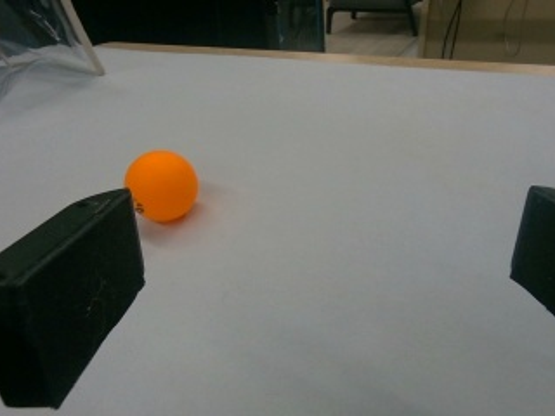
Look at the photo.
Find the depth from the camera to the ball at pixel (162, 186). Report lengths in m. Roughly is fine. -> 0.20 meters
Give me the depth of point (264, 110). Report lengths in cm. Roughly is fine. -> 34 centimeters
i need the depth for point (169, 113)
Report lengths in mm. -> 362 millimeters
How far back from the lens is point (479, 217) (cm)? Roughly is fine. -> 19 centimeters
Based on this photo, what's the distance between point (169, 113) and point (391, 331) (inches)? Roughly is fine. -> 12 inches
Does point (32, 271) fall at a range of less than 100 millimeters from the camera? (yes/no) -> yes
